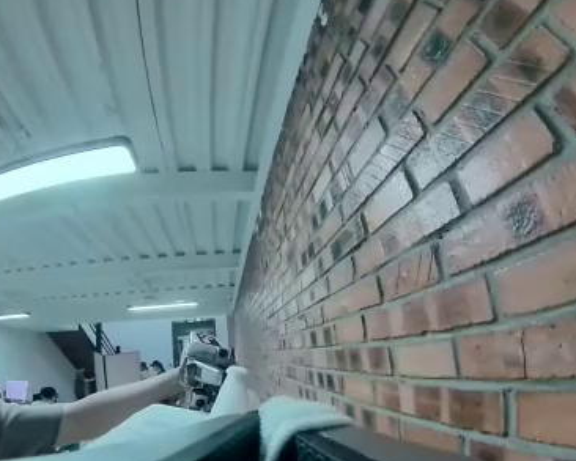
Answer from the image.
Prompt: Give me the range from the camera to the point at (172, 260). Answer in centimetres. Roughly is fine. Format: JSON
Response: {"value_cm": 278}

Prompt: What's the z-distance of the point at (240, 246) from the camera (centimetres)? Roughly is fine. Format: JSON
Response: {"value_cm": 287}

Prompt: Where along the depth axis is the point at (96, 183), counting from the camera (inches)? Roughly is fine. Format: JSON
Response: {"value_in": 56}

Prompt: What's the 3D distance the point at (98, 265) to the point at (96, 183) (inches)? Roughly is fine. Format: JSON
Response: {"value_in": 66}

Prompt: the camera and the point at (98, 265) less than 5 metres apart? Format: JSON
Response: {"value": true}

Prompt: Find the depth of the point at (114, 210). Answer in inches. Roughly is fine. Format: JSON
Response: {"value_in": 70}

